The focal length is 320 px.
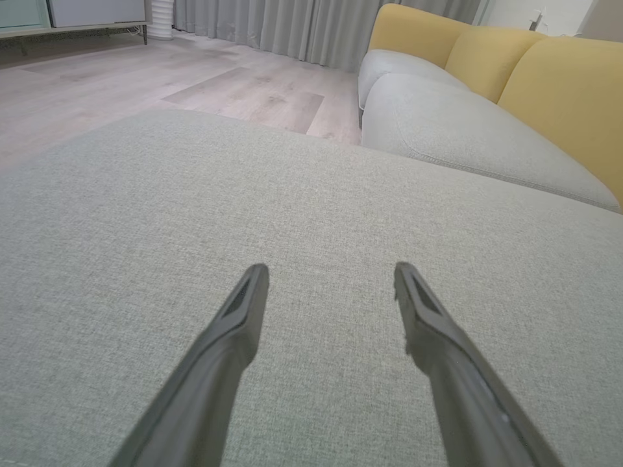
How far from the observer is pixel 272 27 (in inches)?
131.88

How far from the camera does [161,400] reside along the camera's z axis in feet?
0.192

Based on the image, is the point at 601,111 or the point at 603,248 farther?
the point at 601,111

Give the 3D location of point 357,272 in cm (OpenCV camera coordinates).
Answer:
(3.5, 3.0, 23.9)

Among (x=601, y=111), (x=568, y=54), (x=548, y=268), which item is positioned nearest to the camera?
(x=548, y=268)

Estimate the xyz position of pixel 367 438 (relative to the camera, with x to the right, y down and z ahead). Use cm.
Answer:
(2.9, 10.8, 15.9)

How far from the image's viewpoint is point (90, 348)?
17.3cm

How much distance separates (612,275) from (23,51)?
8.542 ft

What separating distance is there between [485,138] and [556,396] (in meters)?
0.684

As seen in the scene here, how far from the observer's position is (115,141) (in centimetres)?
36.1

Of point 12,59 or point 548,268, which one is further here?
point 12,59

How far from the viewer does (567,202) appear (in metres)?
0.450

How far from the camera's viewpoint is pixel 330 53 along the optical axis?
3393mm

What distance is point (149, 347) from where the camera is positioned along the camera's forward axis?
0.178m

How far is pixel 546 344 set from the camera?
21.3 centimetres

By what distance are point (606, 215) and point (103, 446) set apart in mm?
621

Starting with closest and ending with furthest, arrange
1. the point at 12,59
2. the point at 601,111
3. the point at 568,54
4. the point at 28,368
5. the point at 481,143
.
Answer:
the point at 28,368
the point at 481,143
the point at 601,111
the point at 568,54
the point at 12,59

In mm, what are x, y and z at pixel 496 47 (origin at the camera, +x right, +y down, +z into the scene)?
(974, -982, 1622)

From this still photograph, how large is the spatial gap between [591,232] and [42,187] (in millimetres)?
575

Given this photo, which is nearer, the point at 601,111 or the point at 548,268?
the point at 548,268

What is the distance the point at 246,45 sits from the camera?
11.388ft

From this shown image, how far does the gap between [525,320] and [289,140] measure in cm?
34.4

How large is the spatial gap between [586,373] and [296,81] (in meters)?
2.692
